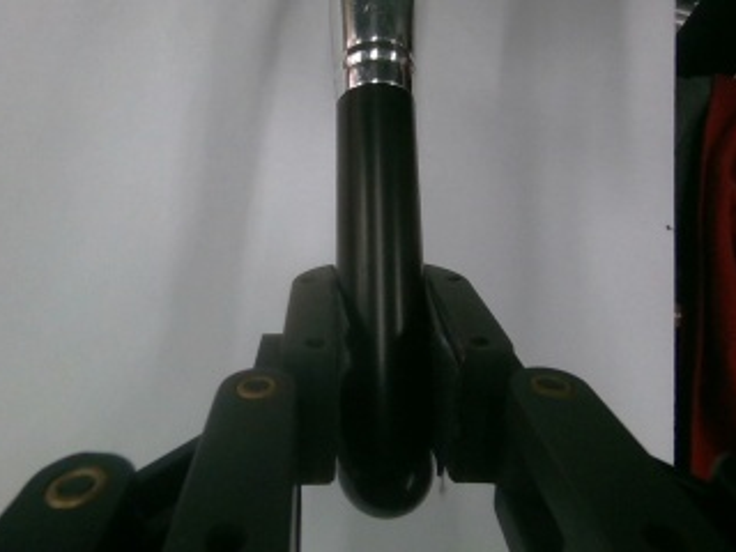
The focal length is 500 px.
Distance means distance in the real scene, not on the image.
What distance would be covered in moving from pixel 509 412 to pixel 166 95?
15.2 cm

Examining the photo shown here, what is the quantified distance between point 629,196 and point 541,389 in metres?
0.14

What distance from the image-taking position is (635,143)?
0.646 feet

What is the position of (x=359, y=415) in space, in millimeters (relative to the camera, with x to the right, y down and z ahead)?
(-2, 25, 88)

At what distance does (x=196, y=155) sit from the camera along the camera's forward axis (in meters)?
0.16

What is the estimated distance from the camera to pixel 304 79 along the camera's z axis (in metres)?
0.18

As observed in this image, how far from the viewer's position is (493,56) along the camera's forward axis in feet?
0.65

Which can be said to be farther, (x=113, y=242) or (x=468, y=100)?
(x=468, y=100)

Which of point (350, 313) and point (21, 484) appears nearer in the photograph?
point (350, 313)

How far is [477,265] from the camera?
169mm

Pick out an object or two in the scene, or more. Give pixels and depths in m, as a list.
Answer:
- brush [376, 286]: 0.094 m

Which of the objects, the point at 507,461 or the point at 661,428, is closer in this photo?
the point at 507,461

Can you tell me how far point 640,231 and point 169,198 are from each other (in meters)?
0.16

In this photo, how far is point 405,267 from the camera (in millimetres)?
96

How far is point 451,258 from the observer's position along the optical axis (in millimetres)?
167

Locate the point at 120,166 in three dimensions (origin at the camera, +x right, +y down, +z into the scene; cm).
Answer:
(-8.0, -3.5, 15.5)

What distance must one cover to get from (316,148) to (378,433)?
0.11 meters

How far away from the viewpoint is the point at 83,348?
0.447 ft
